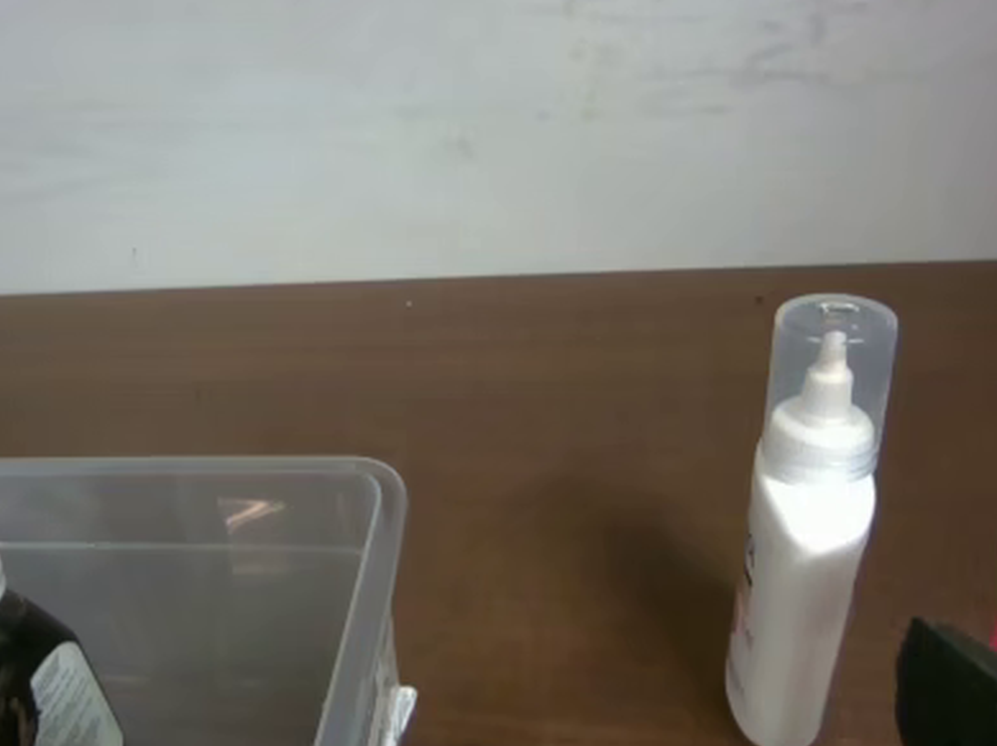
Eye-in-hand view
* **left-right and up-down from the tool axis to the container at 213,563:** Left: 3.3 inches and down: 4.8 inches
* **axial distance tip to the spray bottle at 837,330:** 5.1 inches
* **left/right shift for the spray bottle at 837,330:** Right: 4.2 inches
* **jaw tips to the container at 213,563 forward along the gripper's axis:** 7.2 inches
